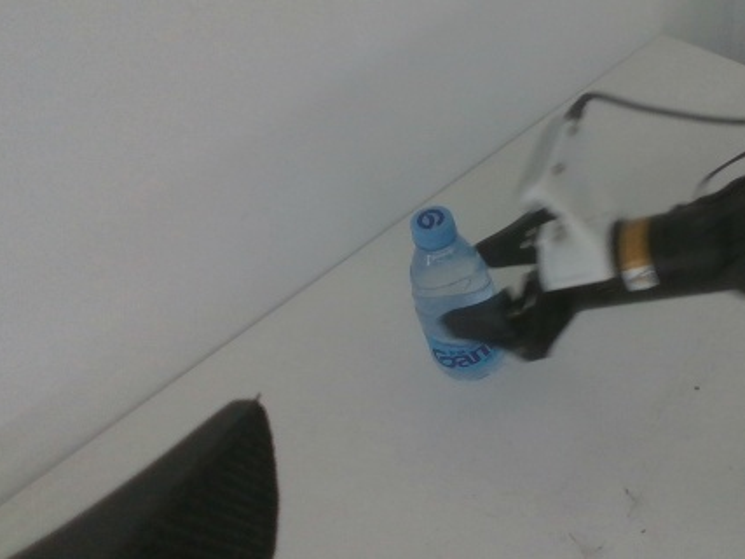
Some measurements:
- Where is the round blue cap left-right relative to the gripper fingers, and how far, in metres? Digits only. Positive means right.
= -0.045
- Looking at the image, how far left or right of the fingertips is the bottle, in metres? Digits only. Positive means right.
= -0.033
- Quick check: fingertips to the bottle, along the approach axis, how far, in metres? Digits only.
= 0.420
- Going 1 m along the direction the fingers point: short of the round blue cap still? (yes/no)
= No
